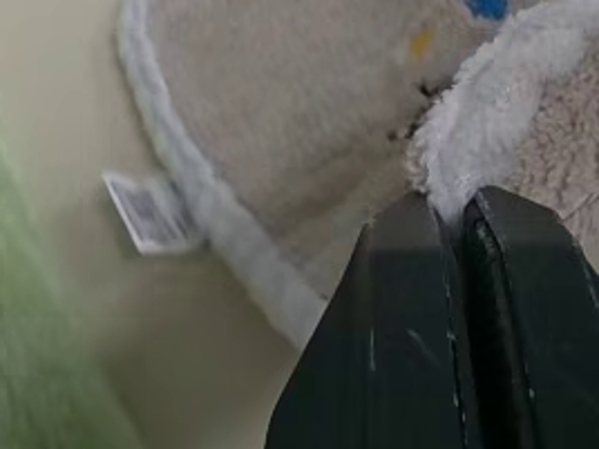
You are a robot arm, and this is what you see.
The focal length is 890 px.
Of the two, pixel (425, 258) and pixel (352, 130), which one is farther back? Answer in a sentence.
Comparing how far pixel (425, 258) and pixel (352, 130) are from the camera, the farther is pixel (352, 130).
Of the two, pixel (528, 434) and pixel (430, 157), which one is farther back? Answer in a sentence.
Comparing how far pixel (528, 434) and pixel (430, 157) are from the camera, the farther is pixel (430, 157).
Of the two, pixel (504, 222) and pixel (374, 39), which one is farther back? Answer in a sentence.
Comparing how far pixel (504, 222) and pixel (374, 39) are from the camera, the farther is pixel (374, 39).
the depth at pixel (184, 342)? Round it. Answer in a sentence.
Relative to the camera, pixel (184, 342) sits at a depth of 19cm.
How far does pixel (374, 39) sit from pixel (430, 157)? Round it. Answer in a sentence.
A string stretched from pixel (430, 157) to pixel (374, 39) would measure 12cm.
